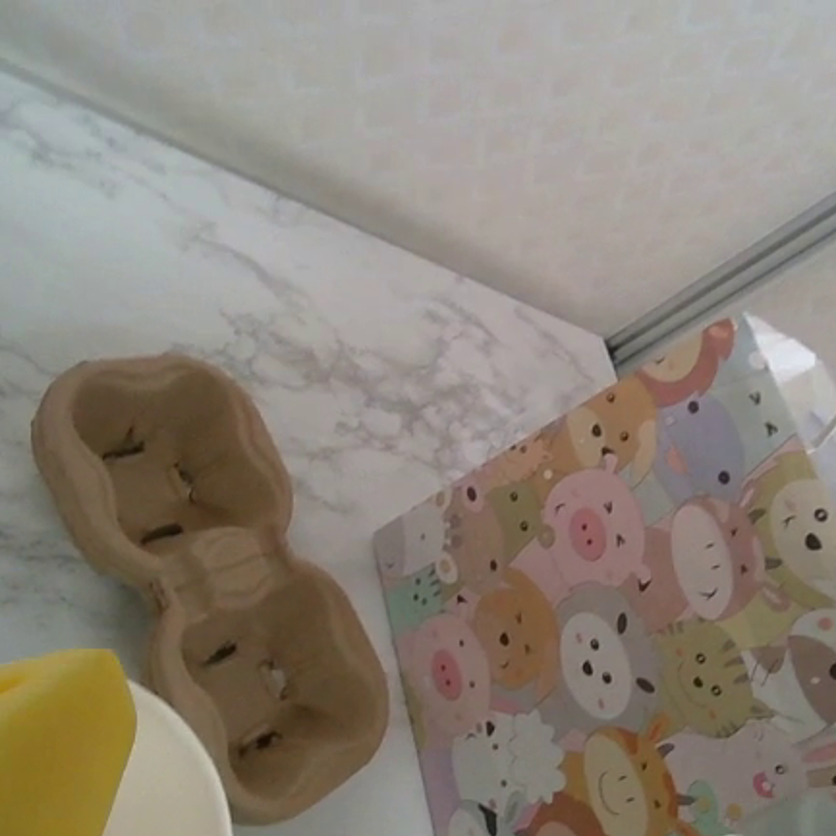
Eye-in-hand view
If I poke the carrier on its left side, will it slide toward the centre of the photo? yes
Taking the gripper as zero, is the carrier's sideways error toward the camera's right or left? left
